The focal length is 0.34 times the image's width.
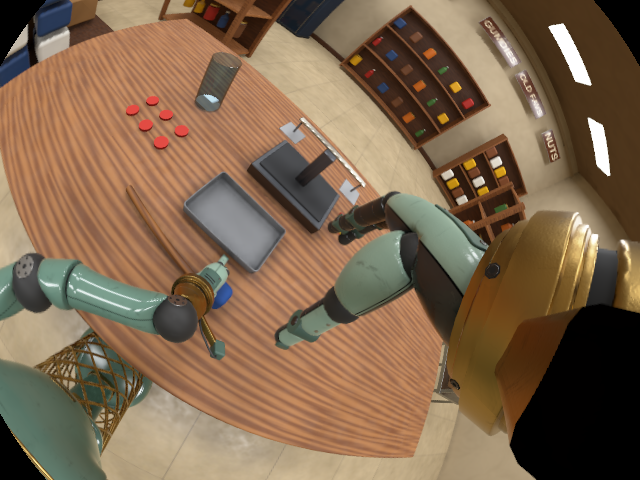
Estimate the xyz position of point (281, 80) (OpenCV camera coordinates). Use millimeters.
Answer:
(-479, -1984, 2200)

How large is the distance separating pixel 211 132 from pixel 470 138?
585.2 centimetres

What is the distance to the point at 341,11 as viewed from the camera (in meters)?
3.108

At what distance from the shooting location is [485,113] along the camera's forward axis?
3.521 meters

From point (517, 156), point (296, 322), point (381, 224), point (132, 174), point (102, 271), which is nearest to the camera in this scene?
point (296, 322)

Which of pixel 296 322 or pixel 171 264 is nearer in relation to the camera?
pixel 296 322

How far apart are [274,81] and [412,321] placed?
273.7cm

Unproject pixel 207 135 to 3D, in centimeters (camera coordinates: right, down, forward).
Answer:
(-31.2, -29.0, 50.5)

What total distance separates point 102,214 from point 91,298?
0.903ft

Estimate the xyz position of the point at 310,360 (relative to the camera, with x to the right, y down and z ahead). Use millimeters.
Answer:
(-24, 300, 490)

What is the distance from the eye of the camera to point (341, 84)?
11.018 ft

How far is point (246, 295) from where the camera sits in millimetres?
452

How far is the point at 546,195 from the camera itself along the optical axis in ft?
11.656

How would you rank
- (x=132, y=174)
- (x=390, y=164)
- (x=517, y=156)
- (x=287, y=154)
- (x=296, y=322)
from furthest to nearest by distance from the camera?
(x=517, y=156)
(x=390, y=164)
(x=287, y=154)
(x=132, y=174)
(x=296, y=322)

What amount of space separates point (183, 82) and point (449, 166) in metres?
5.393

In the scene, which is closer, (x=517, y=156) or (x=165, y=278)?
(x=165, y=278)

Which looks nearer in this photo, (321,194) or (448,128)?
(321,194)

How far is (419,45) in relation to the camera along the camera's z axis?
9.638 feet

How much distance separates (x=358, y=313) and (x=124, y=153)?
1.925 ft

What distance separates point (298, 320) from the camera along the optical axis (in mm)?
106

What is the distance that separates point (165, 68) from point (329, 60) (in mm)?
4638

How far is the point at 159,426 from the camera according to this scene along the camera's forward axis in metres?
0.604

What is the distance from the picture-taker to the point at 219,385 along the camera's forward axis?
1.118ft
